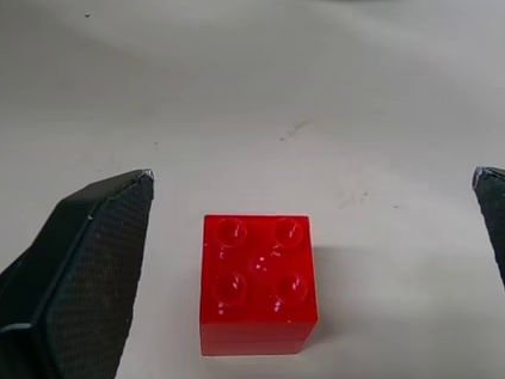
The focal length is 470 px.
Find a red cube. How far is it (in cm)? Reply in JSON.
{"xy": [258, 309], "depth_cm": 11.7}
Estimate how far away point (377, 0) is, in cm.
25.1
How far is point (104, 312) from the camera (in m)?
0.073
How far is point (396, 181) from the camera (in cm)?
18.4
